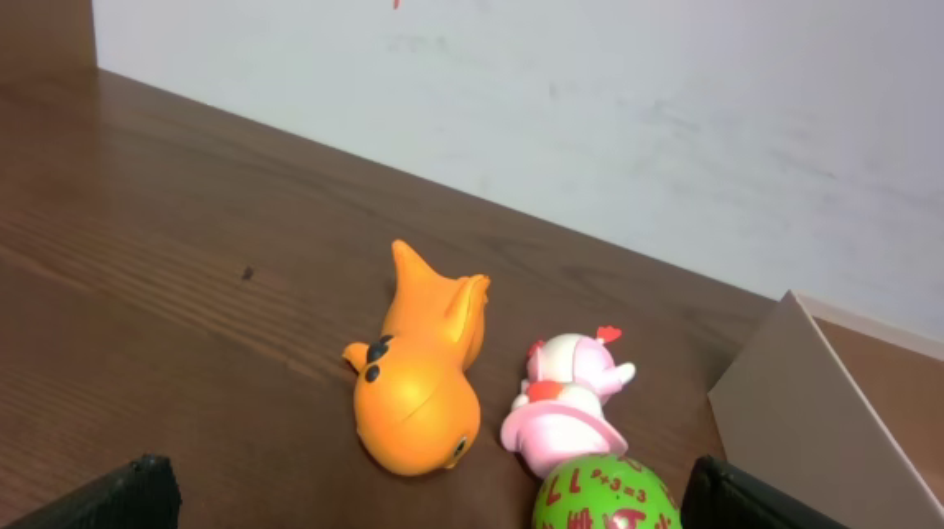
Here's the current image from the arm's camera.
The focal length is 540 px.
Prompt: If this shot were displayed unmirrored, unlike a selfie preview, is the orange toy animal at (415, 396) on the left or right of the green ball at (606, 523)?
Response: Left.

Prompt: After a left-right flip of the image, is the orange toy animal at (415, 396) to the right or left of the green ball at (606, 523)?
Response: Right.

